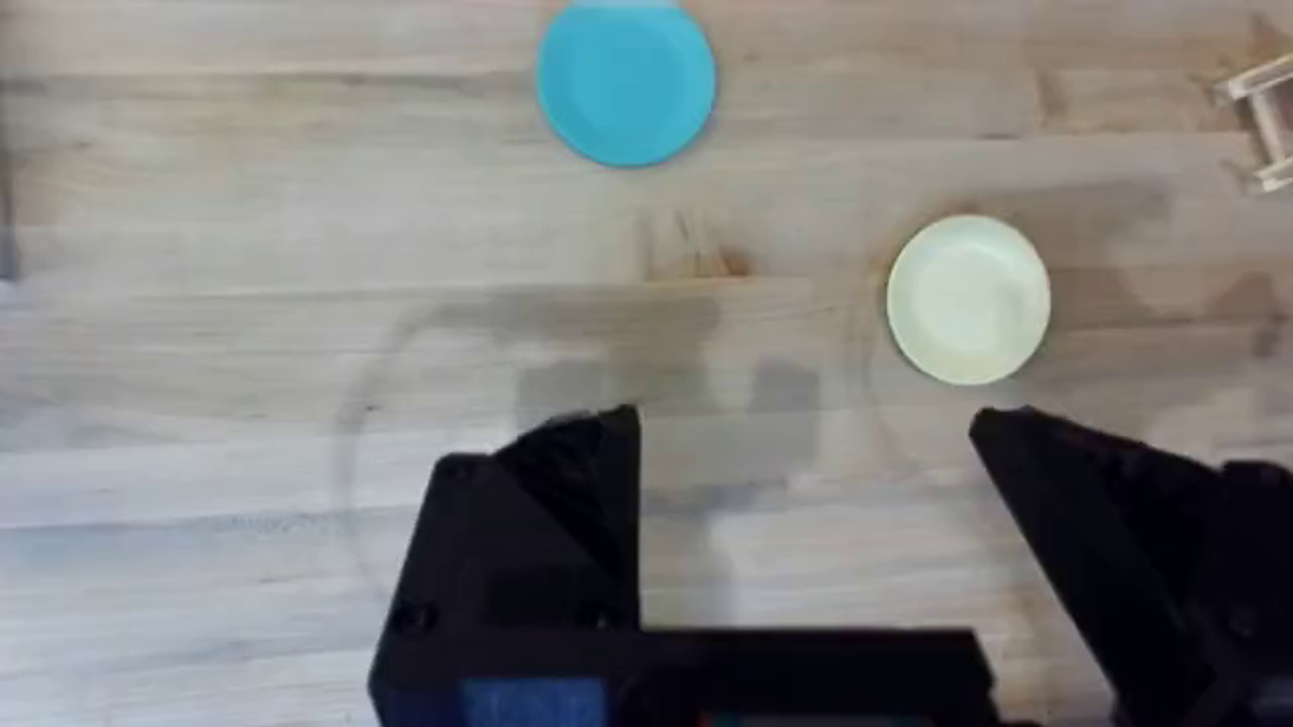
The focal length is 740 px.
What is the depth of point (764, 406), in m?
0.491
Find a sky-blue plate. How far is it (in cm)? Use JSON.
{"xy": [627, 57], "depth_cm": 47.6}
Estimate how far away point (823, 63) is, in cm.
49.3
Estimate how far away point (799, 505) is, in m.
0.494
